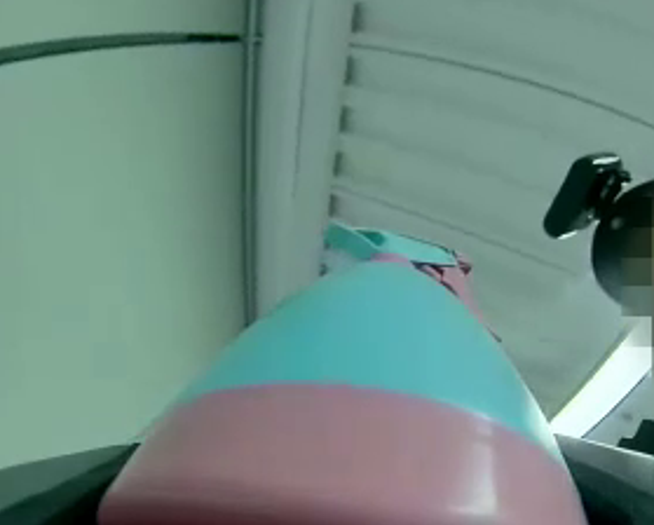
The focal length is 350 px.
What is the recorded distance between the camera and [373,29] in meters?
1.472

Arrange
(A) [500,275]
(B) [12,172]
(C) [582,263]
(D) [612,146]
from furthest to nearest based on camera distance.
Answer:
1. (A) [500,275]
2. (C) [582,263]
3. (D) [612,146]
4. (B) [12,172]

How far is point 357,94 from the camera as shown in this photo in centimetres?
166.5

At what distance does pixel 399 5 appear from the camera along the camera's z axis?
4.480 ft

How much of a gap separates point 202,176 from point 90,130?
0.580m

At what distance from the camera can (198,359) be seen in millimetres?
1951

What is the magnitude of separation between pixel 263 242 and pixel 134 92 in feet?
3.511

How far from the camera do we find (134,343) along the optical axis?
4.751ft

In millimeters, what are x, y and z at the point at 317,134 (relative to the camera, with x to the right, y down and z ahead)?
(-46, -642, 1713)

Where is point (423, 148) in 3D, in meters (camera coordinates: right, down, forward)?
(0.464, -0.551, 1.635)

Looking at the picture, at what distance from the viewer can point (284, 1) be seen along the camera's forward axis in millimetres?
1284

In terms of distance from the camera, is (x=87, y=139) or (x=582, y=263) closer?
(x=87, y=139)

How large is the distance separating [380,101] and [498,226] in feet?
2.732

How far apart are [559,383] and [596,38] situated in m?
1.787

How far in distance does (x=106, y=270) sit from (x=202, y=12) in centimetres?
103.6

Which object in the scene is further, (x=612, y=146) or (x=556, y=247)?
(x=556, y=247)

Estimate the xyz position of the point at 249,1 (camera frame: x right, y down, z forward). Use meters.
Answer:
(-0.326, -1.110, 1.284)

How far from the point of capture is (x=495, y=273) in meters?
1.731

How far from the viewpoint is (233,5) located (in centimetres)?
123.1

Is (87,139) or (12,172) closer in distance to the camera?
(12,172)

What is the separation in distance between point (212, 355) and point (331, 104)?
1.588 meters

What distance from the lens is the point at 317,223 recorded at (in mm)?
2074

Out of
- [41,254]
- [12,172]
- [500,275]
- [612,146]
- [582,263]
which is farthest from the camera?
[500,275]
